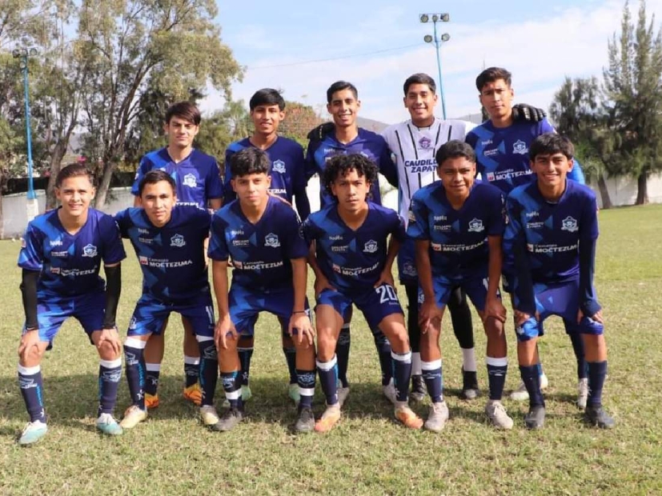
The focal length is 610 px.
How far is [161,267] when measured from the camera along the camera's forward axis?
4.19 m

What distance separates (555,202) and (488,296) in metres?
0.73

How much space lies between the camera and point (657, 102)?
3959cm

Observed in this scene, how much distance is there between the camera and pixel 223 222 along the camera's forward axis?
4.05 m

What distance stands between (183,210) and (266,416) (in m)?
1.51

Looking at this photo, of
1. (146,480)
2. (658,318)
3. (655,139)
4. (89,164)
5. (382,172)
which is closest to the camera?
(146,480)

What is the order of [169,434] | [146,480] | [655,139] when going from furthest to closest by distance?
[655,139]
[169,434]
[146,480]

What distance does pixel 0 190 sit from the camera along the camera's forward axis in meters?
32.5

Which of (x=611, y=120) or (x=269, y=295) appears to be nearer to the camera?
(x=269, y=295)

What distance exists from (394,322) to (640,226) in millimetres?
19001

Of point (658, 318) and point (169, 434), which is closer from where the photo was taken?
point (169, 434)

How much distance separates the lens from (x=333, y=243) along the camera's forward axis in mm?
4043

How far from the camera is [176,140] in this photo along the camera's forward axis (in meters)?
4.52

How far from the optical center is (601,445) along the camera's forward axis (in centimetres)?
339

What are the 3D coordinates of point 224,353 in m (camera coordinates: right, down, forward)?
(-0.71, 0.70, 4.03)

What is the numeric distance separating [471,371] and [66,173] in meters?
3.10

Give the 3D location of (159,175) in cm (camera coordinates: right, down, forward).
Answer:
(-115, -48, 407)

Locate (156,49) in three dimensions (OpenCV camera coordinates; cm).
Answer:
(-856, -976, 2984)

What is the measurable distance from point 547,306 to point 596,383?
55 centimetres

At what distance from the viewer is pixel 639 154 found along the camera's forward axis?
1518 inches

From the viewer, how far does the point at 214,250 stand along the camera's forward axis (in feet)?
13.3

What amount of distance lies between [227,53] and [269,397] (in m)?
28.4
